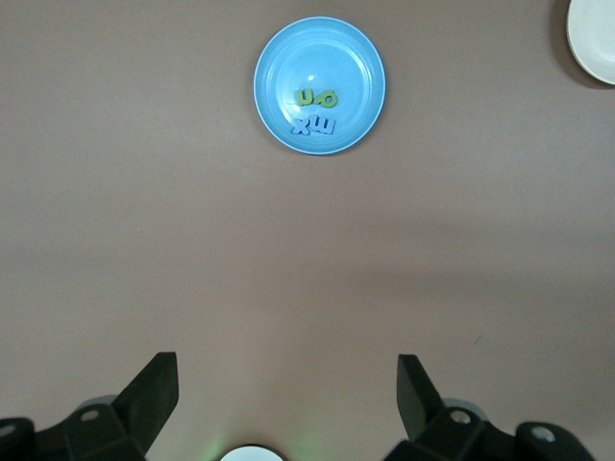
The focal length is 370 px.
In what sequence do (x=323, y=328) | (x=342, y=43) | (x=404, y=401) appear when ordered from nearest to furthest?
1. (x=404, y=401)
2. (x=342, y=43)
3. (x=323, y=328)

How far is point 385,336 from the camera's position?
66.1 cm

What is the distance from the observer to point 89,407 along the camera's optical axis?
4.20 inches

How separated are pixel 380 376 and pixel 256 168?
429 mm

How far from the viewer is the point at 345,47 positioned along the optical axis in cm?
56.6

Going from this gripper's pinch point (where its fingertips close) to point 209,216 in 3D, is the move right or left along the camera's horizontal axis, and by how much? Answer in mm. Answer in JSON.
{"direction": "left", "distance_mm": 159}

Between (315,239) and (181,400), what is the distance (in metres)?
0.396

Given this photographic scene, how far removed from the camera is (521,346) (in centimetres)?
66.0

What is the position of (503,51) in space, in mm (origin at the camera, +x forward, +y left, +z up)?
(572, -298, 284)

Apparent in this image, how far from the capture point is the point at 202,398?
690mm

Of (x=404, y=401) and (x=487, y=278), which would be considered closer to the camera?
(x=404, y=401)

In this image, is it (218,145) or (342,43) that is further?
(218,145)

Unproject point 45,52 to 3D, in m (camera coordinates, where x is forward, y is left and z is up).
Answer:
(0.584, 0.418, 0.288)

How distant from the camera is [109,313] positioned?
2.173 feet

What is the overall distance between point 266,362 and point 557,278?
531 millimetres

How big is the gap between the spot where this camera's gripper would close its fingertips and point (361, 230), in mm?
477

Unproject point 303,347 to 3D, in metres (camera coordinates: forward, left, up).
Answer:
(0.667, 0.013, -0.202)

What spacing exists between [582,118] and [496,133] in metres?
0.137

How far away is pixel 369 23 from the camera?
22.36 inches

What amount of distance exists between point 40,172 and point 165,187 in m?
0.212

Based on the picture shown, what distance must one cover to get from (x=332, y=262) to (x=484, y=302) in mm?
274

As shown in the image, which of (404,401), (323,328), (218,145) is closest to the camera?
(404,401)

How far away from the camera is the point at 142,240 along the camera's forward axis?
2.089 ft

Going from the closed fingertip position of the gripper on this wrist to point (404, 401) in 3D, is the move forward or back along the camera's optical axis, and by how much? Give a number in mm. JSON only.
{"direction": "back", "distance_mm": 25}

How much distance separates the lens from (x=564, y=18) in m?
0.562

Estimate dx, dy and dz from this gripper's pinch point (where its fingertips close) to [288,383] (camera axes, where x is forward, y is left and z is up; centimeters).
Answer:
(51.7, 3.0, -21.1)

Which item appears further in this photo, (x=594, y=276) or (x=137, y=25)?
(x=594, y=276)
